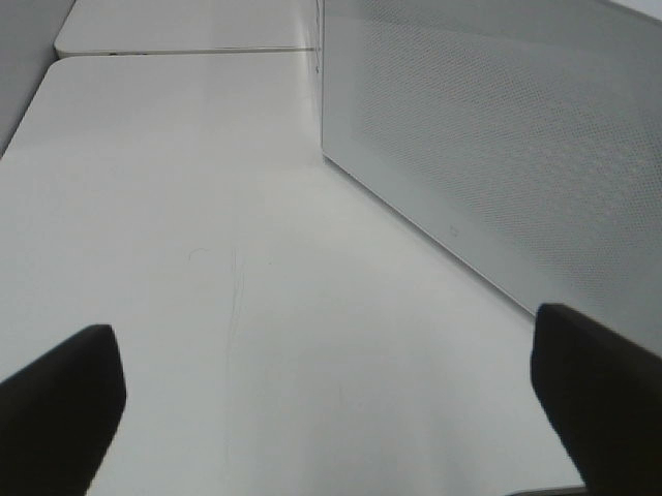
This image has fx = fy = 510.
> Report the point-to-point distance between the spot at (x=383, y=373) and the white perforated panel @ (x=497, y=135).
A: 0.322 m
B: 0.197 m
B
> Which of the spot at (x=383, y=373) and the spot at (x=612, y=35) is at the front, depth-wise?
A: the spot at (x=612, y=35)
B: the spot at (x=383, y=373)
A
> Along the viewing direction, how far away is the white perforated panel @ (x=497, y=135)?
A: 0.358 m
B: 2.074 m
C: 1.155 m
D: 0.644 m
A
> What's the depth of the spot at (x=300, y=426) in this frame?
A: 0.579 m
B: 0.910 m
C: 1.431 m
D: 0.368 m
D
